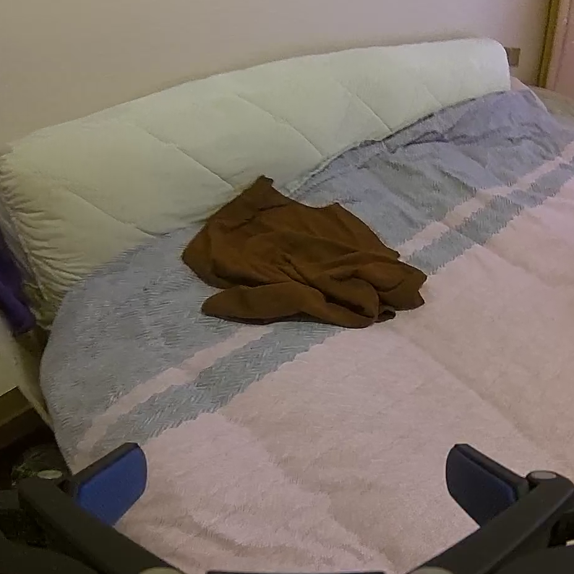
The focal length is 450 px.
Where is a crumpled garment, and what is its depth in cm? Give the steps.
Position in the image: (302, 265)
Opposite edges: (185, 247), (399, 258)
Span in pixels = sqrt((399 - 185)^2 + (258 - 247)^2) = 214 px
Real span: about 37.8 cm
Distance = focal length * real span / span in pixels = 450 * 37.8 / 214 = 79.5 cm
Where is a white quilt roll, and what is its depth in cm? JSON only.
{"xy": [210, 147], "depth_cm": 81.9}
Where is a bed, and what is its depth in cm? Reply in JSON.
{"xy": [371, 414], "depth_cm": 59.4}
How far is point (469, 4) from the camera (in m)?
1.197
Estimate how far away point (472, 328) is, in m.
0.723
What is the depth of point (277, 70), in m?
0.891
